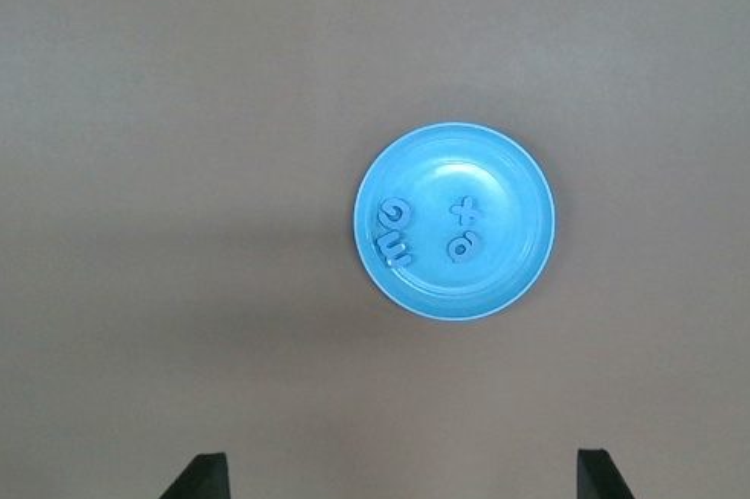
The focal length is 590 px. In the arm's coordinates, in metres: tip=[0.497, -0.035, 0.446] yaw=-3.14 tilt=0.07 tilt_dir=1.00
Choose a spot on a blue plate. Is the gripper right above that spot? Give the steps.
Blue plate: pixel (454, 212)
Spot straight below the gripper: (444, 228)
Gap right in the picture ≈ 0.011 m
Gap up in the picture ≈ 0.015 m
Picture right, in the arm's axes = (cos(yaw), sin(yaw)) = (cos(-3.14), sin(-3.14)) = (-1.000, -0.002)
Picture up, in the arm's axes = (-sin(yaw), cos(yaw)) = (0.002, -1.000)
Move = gap right · picture right + gap up · picture up = 0.011 · (-1.000, -0.002) + 0.015 · (0.002, -1.000) = (-0.011, -0.015) m
Goal = tip + move = (0.497, -0.035) + (-0.011, -0.015) = (0.486, -0.050) m
Distance to move = √((-0.011)² + (-0.015)²) = 0.019 m
Lined up (within 0.02 m)? 0.019 < 0.02, so yes
